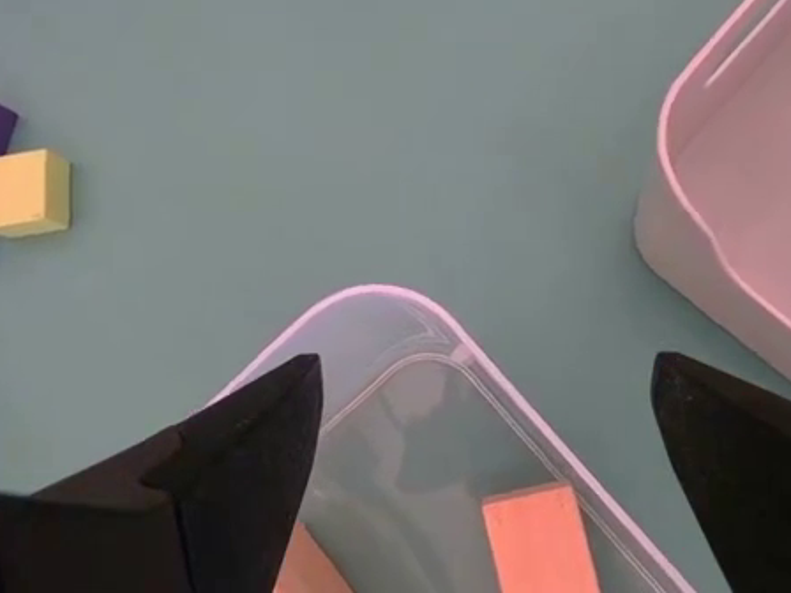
Picture the gripper moving 0.26 m forward the way it points: would its fingertips end up past the yellow cube near x=25, y=205? -> Yes
in the photo, which way should the gripper shift sideways to get out of the way of the yellow cube near x=25, y=205? -> right
